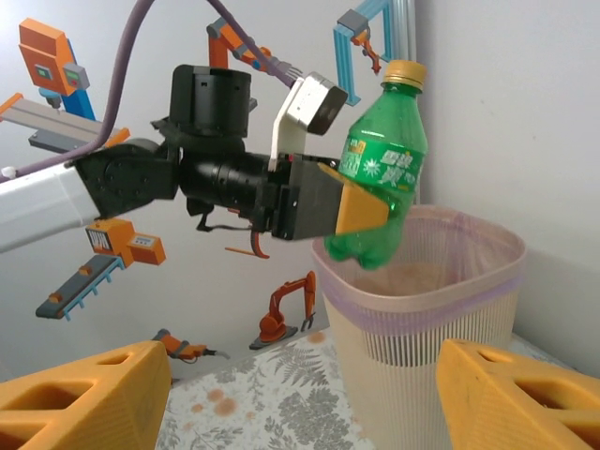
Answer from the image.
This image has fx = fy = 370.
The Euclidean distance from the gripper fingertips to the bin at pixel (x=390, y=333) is 35.8 cm.
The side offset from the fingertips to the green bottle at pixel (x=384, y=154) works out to 6.5 cm to the right.
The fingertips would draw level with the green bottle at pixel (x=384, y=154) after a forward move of 21.3 cm.
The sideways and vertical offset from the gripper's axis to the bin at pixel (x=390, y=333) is 10.2 cm to the right and 22.8 cm down.
